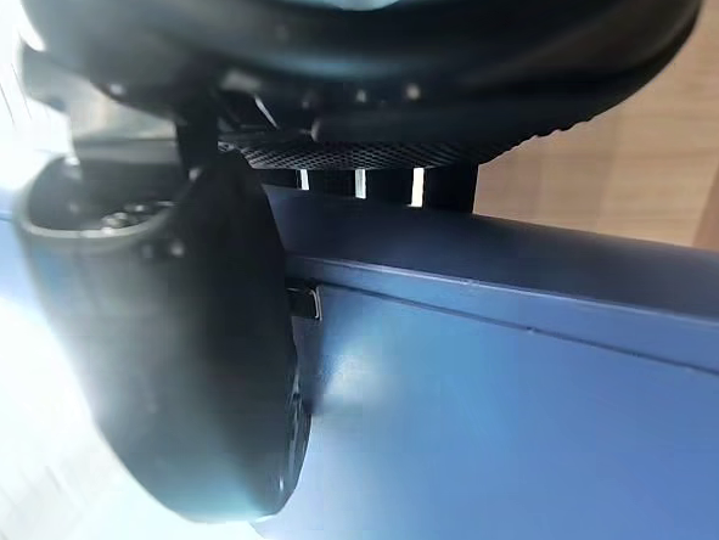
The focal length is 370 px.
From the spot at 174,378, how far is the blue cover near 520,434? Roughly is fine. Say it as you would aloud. Seven centimetres.
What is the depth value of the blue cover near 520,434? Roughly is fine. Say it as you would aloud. Eight centimetres.
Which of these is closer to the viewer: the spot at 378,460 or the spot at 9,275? The spot at 378,460.
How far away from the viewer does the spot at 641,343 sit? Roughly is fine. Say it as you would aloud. Six centimetres.
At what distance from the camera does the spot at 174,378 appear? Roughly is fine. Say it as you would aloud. Five centimetres.
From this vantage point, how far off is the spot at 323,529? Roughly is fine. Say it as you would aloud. Eleven centimetres.
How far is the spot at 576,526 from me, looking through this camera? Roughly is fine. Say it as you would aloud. Eight centimetres.
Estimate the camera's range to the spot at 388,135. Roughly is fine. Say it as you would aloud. Six centimetres.
